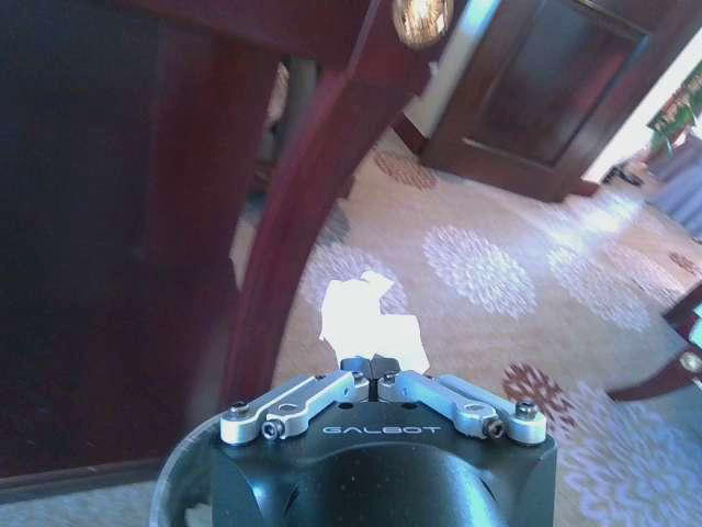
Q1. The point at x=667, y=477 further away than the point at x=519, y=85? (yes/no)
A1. No

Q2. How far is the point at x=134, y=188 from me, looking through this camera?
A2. 75.6 centimetres

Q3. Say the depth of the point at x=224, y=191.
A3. 80.9 centimetres

